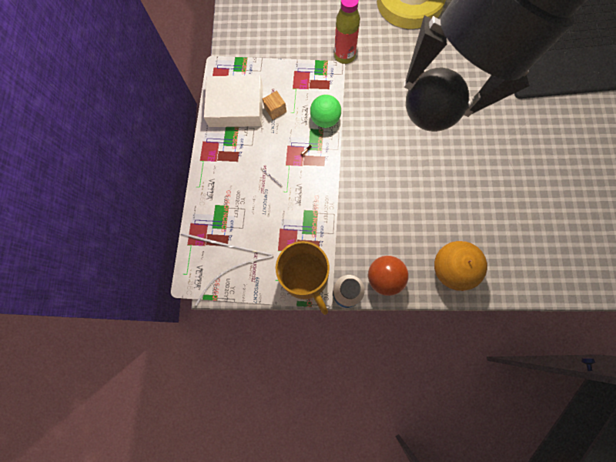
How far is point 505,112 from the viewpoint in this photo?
75.6 cm

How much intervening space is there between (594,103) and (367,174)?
46.4cm

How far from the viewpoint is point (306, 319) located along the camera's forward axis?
4.730 feet

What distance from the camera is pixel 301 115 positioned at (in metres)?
0.766

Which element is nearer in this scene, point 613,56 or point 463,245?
point 463,245

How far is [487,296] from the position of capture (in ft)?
2.203

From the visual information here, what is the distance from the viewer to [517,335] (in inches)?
55.35

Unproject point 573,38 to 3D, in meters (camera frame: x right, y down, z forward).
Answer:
(0.527, -0.383, 0.777)

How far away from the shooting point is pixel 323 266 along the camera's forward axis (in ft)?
2.256

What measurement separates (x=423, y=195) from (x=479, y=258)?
0.528 ft

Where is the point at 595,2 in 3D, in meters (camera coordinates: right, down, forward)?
(0.585, -0.464, 0.796)

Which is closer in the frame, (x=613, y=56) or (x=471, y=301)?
(x=471, y=301)

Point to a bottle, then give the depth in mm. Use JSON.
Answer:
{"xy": [348, 291], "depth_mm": 580}

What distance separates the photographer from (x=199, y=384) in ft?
4.586

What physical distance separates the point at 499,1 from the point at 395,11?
0.592m

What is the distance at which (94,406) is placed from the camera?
1390 mm

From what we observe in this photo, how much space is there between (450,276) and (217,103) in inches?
20.39

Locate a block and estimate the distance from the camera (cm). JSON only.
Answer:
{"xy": [274, 105], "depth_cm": 73.6}

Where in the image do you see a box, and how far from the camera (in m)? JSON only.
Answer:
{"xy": [233, 101], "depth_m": 0.736}

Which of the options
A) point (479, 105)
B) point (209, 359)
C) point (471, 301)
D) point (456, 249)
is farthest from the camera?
point (209, 359)
